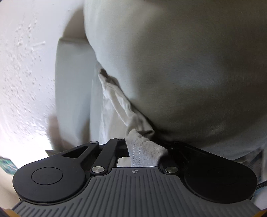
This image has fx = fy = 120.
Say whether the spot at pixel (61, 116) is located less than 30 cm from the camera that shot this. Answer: No.
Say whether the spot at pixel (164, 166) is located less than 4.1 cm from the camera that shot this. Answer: No.
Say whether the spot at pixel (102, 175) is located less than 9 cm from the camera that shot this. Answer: Yes.
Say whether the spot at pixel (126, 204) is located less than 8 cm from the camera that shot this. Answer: Yes.
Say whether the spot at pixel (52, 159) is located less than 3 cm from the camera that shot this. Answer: No.
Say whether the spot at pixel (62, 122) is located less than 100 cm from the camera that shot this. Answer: Yes.
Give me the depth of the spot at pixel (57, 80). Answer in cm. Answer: 54.0 cm.
